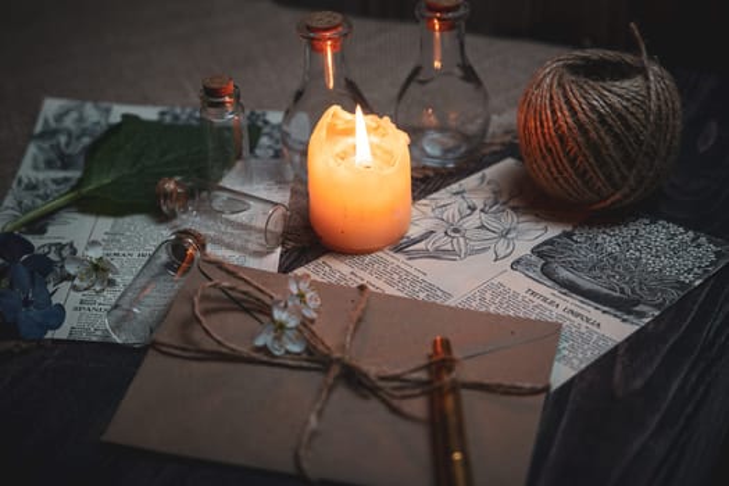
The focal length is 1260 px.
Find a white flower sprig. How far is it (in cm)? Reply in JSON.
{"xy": [289, 318], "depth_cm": 56.3}
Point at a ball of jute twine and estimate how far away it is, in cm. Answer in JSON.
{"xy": [600, 127], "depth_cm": 61.8}
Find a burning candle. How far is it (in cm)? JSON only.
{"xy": [358, 181], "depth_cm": 61.2}
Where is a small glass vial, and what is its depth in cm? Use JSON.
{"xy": [318, 84], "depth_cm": 67.9}
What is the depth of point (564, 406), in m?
0.56
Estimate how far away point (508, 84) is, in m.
0.83
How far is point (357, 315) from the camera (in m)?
0.57
